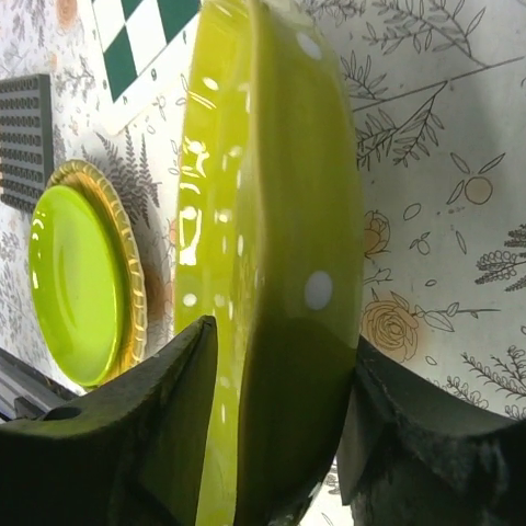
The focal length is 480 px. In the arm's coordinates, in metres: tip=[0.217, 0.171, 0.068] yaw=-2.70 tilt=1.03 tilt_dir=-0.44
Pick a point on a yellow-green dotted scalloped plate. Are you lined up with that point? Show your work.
Yellow-green dotted scalloped plate: pixel (269, 207)
Spot straight below the gripper: (382, 297)
Error right in the image ~ 0.036 m, after correcting for the viewing angle (in raw pixels, the point is left of the landing spot)
Error up in the image ~ 0.038 m
Image right, in the arm's axes = (cos(yaw), sin(yaw)) = (cos(-2.70), sin(-2.70)) = (-0.904, -0.427)
Image up, in the arm's axes = (-sin(yaw), cos(yaw)) = (0.427, -0.904)
Move = error right * image right + error up * image up = 0.036 * (-0.904, -0.427) + 0.038 * (0.427, -0.904) = (-0.016, -0.050) m
Target = tip + move = (0.217, 0.171) + (-0.016, -0.050) = (0.201, 0.121) m
Distance to move = sqrt((-0.016)**2 + (-0.050)**2) = 0.052 m
Lined up (within 0.02 m)? 0.052 >= 0.02, so no
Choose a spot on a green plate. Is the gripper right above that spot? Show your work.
Green plate: pixel (78, 273)
Spot straight below the gripper: (382, 297)
Error right in the image ~ -0.265 m
Error up in the image ~ -0.018 m, after correcting for the viewing angle (in raw pixels, the point is above the landing spot)
Image right, in the arm's axes = (cos(yaw), sin(yaw)) = (cos(-2.70), sin(-2.70)) = (-0.904, -0.427)
Image up, in the arm's axes = (-sin(yaw), cos(yaw)) = (0.427, -0.904)
Move = error right * image right + error up * image up = -0.265 * (-0.904, -0.427) + (-0.018) * (0.427, -0.904) = (0.232, 0.129) m
Target = tip + move = (0.217, 0.171) + (0.232, 0.129) = (0.449, 0.300) m
Distance to move = sqrt(0.232**2 + 0.129**2) = 0.265 m
Lined up (within 0.02 m)? 0.265 >= 0.02, so no
